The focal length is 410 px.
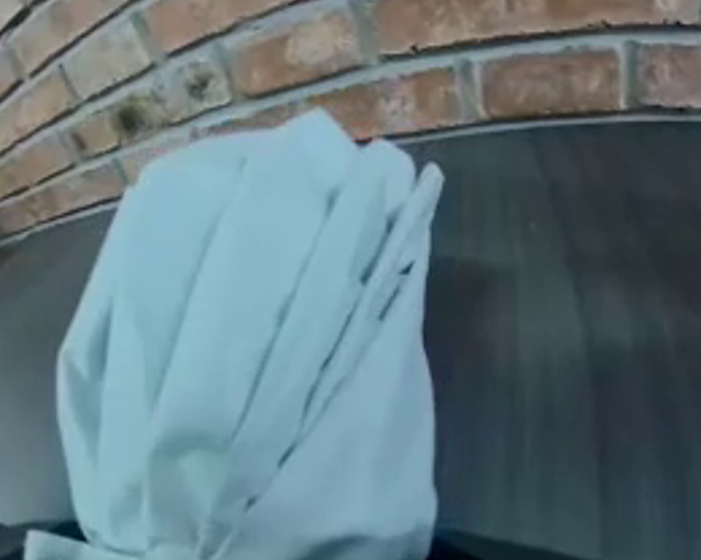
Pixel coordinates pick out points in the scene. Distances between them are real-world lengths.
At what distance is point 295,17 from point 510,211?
0.215 metres

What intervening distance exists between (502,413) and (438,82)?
258 mm

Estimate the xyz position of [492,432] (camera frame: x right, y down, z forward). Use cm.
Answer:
(5.0, 5.0, 13.7)

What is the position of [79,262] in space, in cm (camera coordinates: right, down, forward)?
(-26.7, -2.4, 34.8)

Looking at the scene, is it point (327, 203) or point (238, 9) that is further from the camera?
point (238, 9)

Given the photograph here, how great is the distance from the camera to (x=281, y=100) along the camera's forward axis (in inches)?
13.40

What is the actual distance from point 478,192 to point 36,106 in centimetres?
47.4

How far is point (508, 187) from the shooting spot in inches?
9.86

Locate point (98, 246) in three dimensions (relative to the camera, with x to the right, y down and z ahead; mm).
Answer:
(-252, -41, 362)

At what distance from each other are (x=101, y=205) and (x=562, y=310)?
50.3 centimetres

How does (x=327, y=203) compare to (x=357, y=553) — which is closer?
(x=357, y=553)

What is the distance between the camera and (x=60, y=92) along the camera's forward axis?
359mm

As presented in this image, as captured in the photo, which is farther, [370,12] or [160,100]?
[160,100]

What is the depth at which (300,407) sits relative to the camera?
0.072 metres

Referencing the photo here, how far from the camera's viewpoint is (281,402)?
71 mm

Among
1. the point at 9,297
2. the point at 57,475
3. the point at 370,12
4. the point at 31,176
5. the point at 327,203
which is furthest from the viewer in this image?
the point at 31,176

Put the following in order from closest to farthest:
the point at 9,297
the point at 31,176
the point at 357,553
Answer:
1. the point at 357,553
2. the point at 9,297
3. the point at 31,176

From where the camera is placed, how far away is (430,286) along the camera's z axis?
7.87 inches

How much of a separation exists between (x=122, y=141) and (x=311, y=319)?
0.423 metres

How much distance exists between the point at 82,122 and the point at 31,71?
87 mm

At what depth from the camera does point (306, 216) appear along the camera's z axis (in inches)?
3.29

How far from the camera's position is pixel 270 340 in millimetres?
75

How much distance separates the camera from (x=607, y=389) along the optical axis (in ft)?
0.455
